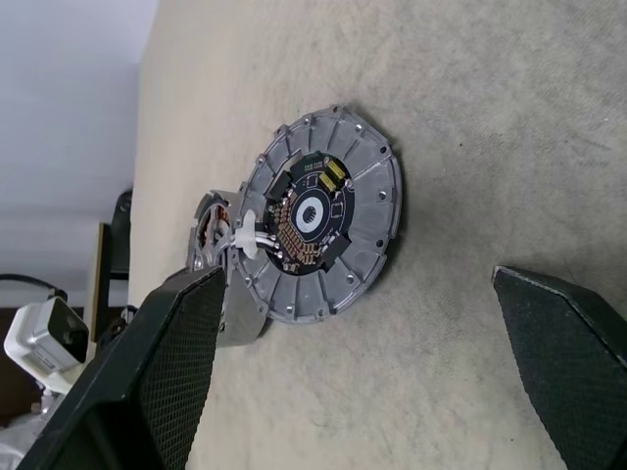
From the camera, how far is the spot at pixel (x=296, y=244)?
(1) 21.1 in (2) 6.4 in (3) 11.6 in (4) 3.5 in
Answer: 2
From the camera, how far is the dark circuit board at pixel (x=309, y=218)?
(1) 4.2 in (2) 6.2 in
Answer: 2
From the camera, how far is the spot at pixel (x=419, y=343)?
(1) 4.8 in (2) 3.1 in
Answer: 1
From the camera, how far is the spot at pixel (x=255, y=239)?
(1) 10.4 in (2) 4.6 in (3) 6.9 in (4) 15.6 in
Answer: 3
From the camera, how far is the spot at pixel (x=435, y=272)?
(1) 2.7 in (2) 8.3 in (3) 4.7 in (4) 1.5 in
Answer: 3
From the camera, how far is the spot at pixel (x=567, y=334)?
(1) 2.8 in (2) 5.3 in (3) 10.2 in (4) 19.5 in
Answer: 1
